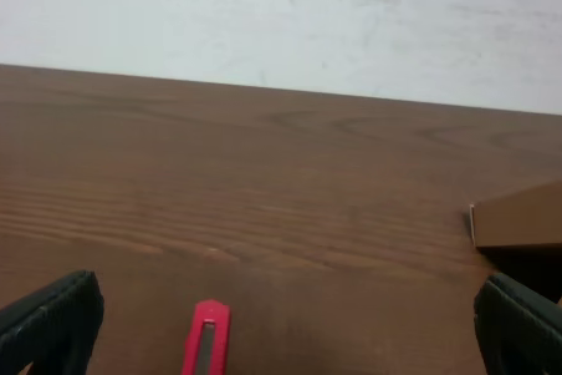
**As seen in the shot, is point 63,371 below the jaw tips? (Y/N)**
Y.

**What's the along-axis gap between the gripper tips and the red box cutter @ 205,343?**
Approx. 0.106 metres.

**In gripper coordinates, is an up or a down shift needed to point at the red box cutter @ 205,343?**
Down.

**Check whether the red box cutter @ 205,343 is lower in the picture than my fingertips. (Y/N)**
Y.

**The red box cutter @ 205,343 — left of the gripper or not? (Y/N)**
Y.

